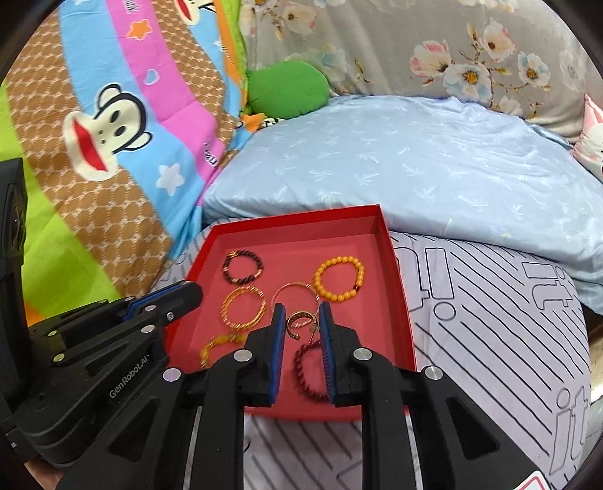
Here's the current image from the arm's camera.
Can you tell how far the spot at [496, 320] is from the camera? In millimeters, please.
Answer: 182 mm
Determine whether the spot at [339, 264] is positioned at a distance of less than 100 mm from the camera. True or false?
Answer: false
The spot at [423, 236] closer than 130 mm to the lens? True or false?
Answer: false
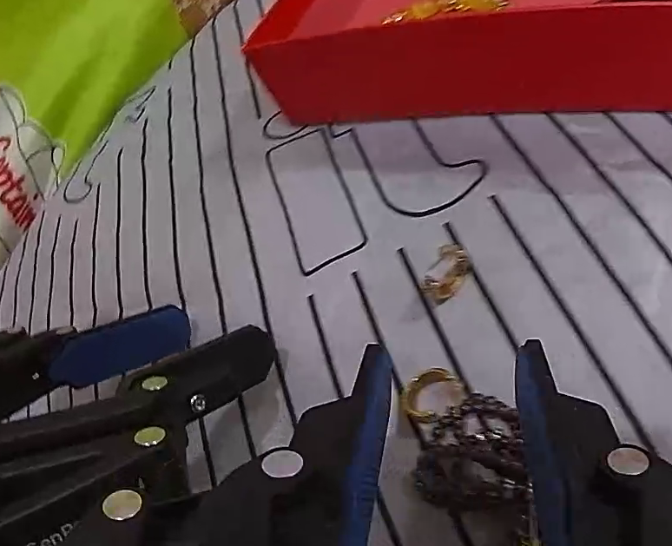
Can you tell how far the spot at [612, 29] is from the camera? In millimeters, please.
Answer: 144 mm
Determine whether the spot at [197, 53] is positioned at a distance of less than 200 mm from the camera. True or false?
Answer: false
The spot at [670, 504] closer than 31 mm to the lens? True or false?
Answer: false
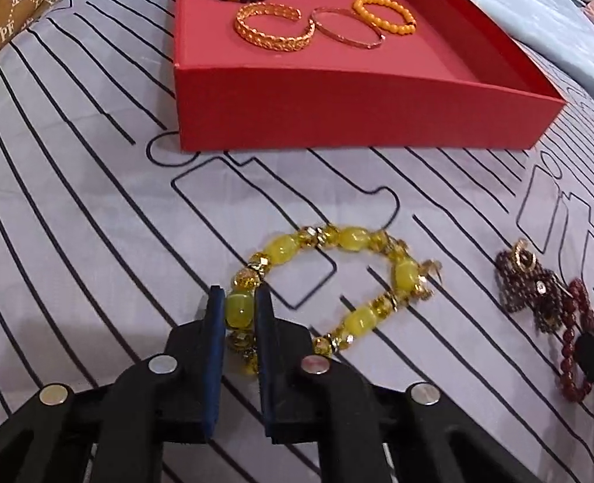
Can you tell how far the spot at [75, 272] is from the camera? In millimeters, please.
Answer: 120 mm
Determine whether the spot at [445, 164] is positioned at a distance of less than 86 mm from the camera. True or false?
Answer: false
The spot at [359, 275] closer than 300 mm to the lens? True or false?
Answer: true
